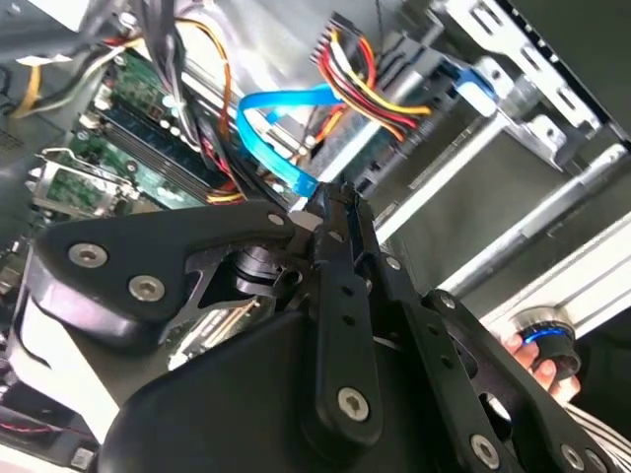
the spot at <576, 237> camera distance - 17 centimeters
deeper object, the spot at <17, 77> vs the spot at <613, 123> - the spot at <17, 77>
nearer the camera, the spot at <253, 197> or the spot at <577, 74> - the spot at <577, 74>
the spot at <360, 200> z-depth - 15 centimeters
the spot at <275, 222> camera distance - 11 centimeters
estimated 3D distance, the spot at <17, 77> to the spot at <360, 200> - 31 centimeters
